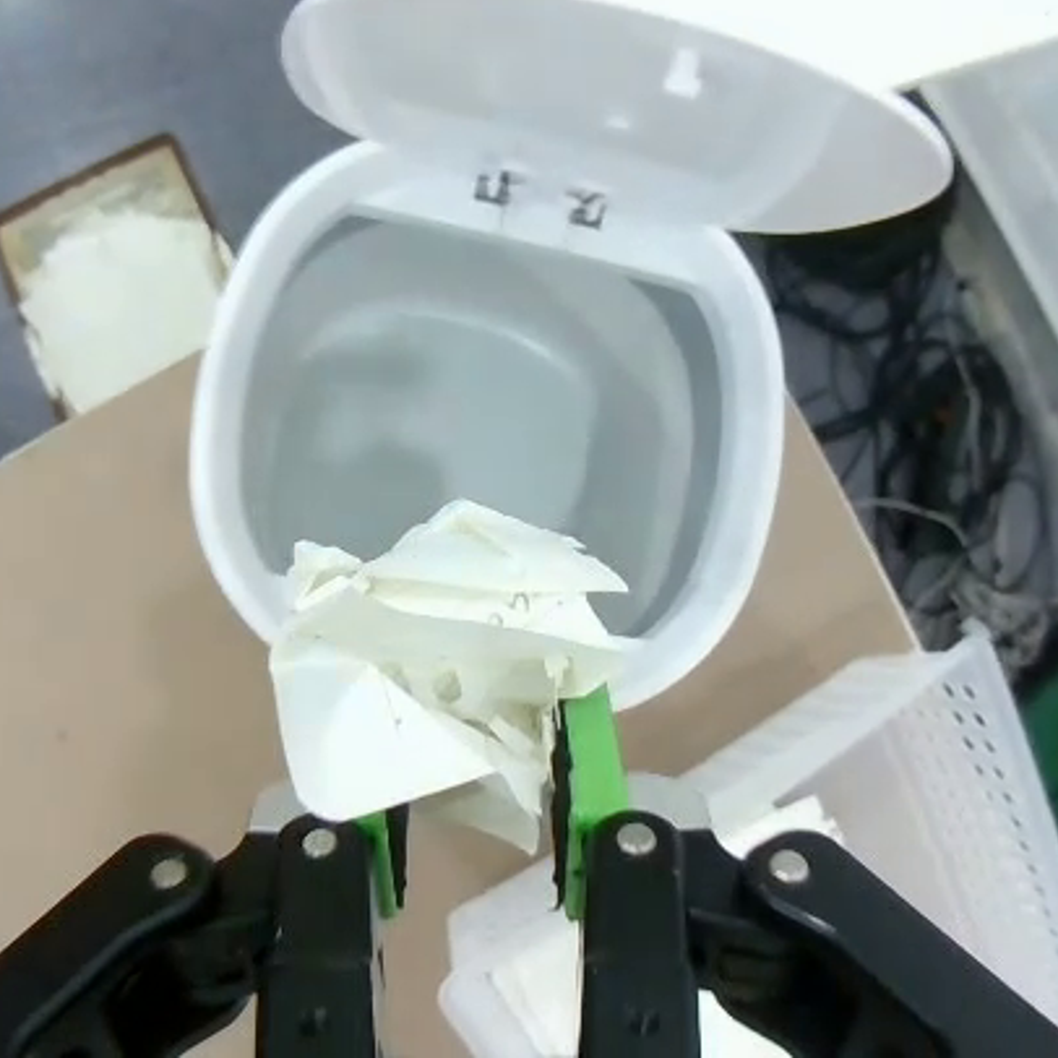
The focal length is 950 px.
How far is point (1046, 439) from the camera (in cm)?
141.0
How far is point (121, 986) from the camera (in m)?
0.081
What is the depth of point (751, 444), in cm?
22.2
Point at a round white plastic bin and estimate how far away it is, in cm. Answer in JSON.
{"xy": [475, 420], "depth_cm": 30.7}
